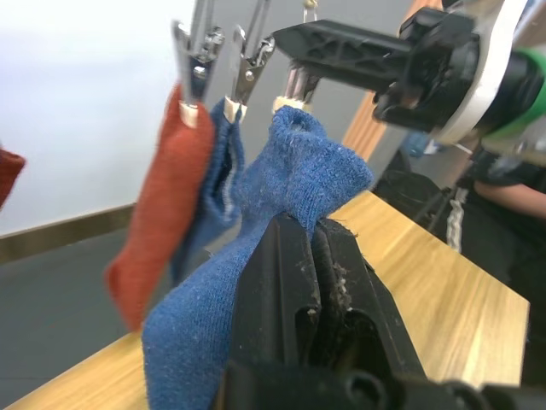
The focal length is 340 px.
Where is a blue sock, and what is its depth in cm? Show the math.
Position in the image: (304, 175)
Edge pixels: (147, 390), (329, 140)
Size in the image = √((329 - 147)² + (390 - 140)²) = 309 px
Real size ≈ 8.9 cm
Distance = focal length · real size / size in the image = 340 · 8.9 / 309 = 9.8 cm
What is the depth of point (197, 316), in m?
0.091
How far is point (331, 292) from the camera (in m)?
0.067
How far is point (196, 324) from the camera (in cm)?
9.0
